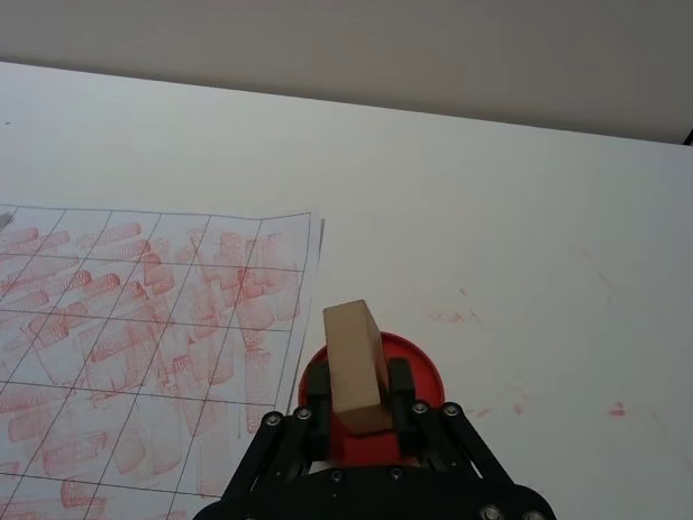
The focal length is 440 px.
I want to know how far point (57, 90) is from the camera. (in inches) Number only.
13.1
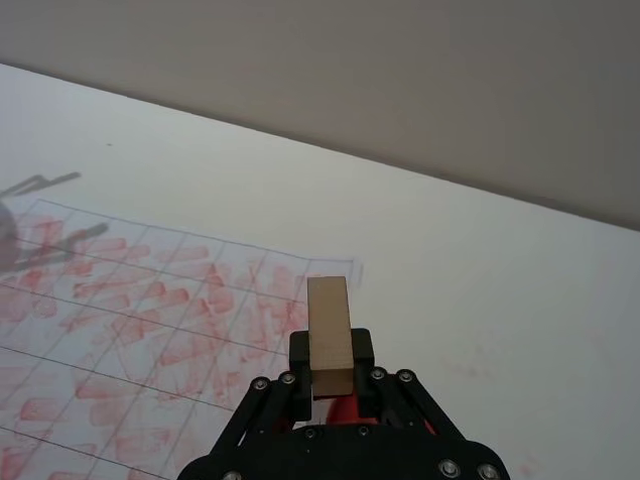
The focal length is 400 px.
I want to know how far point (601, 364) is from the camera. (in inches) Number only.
9.1
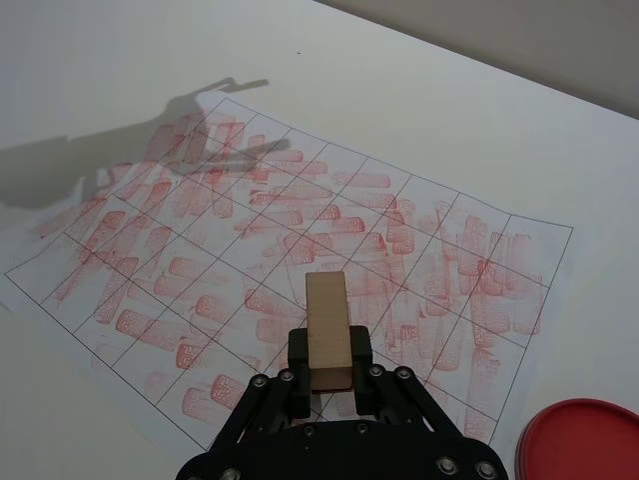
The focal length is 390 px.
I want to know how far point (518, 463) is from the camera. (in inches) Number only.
5.9
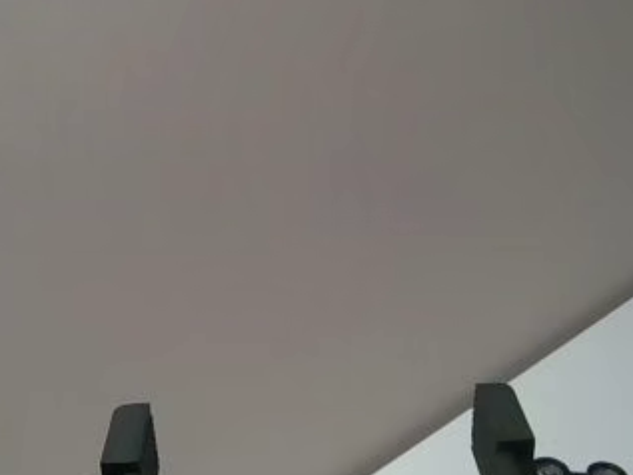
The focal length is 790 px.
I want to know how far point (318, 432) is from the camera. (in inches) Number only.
18.2
